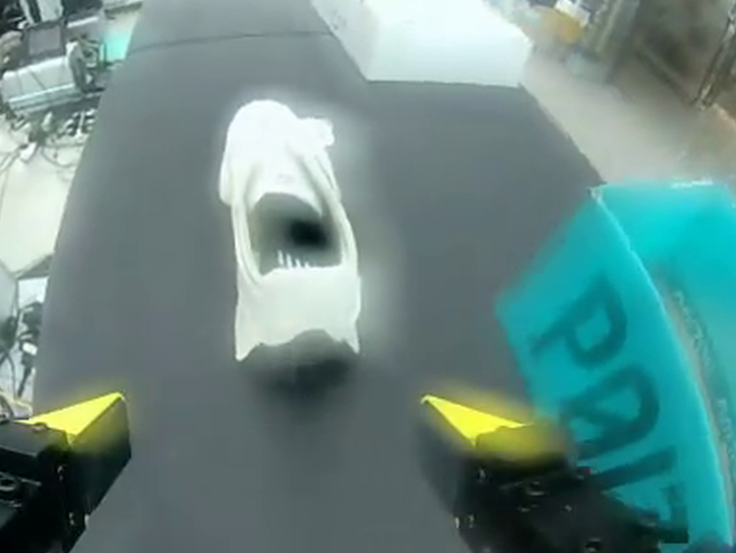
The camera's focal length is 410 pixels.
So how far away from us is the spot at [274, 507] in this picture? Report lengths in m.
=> Somewhere near 0.241 m.
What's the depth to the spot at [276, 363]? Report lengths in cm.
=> Somewhere near 30.0 cm.
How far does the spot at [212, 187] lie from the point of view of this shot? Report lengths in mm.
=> I'd say 385 mm.
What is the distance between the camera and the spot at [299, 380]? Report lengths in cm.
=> 29.6 cm.
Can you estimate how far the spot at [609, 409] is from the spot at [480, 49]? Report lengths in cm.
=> Roughly 54.2 cm.
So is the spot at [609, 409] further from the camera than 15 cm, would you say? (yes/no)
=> yes
